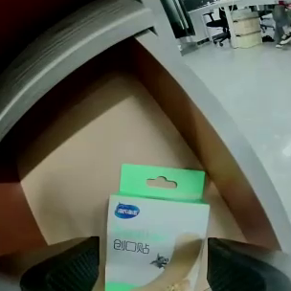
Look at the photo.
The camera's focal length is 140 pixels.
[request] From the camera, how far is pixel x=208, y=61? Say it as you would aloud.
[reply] one hundred eighty-three centimetres
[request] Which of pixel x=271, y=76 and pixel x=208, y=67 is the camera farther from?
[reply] pixel x=208, y=67
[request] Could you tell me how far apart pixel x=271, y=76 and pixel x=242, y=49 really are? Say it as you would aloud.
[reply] one hundred twenty-three centimetres
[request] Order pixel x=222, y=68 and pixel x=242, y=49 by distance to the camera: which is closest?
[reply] pixel x=222, y=68
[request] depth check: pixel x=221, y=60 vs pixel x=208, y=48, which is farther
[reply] pixel x=208, y=48
